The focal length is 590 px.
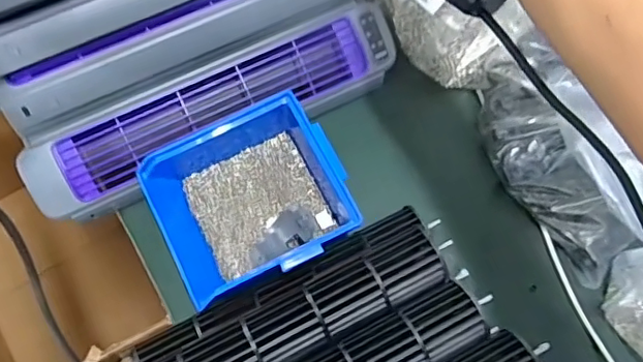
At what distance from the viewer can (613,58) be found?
22.5 centimetres

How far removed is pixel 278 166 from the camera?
46.9cm

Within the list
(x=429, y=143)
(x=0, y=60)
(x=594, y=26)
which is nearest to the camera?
(x=594, y=26)

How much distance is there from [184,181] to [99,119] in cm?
7.8

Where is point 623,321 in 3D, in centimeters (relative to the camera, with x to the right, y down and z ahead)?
(22.9, 10.6, 44.4)

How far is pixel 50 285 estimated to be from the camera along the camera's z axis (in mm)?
1096

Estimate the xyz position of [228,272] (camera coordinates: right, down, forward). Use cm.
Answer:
(-6.9, 6.9, 44.0)

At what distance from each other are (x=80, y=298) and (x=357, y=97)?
33.35 inches

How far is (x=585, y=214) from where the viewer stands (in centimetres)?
44.7

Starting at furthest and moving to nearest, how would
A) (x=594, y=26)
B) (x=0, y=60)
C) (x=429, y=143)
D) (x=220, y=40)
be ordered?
(x=429, y=143) > (x=220, y=40) > (x=0, y=60) > (x=594, y=26)

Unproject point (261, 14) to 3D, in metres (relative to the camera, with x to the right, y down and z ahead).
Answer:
(-0.047, -0.128, 0.454)

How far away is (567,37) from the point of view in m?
0.24

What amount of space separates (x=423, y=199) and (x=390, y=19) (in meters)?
0.15

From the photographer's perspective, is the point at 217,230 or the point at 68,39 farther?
the point at 217,230

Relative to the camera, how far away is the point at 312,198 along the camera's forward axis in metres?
0.46

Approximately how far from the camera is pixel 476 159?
1.618 ft

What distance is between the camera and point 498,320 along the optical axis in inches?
18.12

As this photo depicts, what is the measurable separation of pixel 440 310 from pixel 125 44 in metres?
0.29

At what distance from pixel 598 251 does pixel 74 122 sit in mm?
402

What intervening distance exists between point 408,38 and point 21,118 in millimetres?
301

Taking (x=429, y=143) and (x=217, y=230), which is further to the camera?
(x=429, y=143)

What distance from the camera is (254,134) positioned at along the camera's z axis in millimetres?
475

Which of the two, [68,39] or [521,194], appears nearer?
[68,39]
